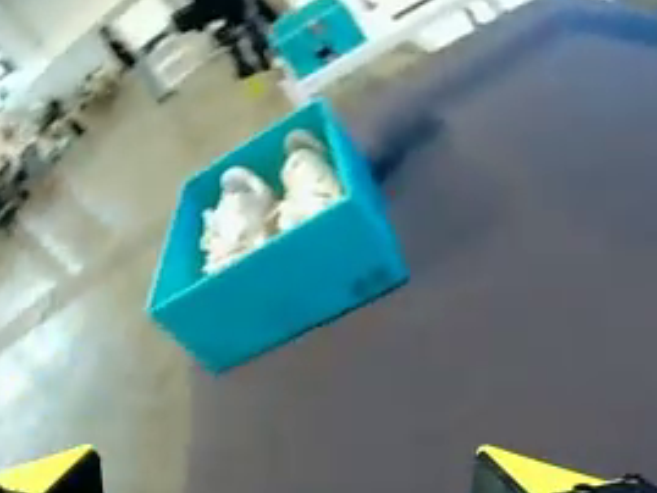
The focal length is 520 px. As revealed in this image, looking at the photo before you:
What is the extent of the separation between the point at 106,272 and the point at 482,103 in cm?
342.1

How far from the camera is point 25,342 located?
11.661ft

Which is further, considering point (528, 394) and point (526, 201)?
point (526, 201)

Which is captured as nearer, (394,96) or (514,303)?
(514,303)

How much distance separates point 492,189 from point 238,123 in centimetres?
409.3

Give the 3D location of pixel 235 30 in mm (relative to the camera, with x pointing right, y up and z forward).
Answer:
(-115, 278, 614)

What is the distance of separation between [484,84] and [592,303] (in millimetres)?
557

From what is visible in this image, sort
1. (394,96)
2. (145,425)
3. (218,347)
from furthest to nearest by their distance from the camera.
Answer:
(145,425) → (394,96) → (218,347)

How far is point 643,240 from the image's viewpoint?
465mm

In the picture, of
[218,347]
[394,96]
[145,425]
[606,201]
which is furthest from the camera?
[145,425]

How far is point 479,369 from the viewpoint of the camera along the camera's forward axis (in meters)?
0.474

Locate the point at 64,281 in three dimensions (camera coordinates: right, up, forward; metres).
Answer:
(-2.263, -0.297, 4.032)

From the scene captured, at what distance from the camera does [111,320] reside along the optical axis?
2.971 metres

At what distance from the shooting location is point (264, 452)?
1.754ft

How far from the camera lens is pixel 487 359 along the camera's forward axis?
1.567 ft

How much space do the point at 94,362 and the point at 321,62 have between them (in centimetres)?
211.6

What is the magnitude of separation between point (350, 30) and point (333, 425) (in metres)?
1.415

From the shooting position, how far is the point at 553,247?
53.1 cm

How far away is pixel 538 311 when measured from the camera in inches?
19.11

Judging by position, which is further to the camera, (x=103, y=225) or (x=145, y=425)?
(x=103, y=225)

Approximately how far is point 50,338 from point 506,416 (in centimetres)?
368.3

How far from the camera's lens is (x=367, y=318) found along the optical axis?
611 mm

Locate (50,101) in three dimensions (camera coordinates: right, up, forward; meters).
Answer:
(-4.614, 2.484, 7.515)
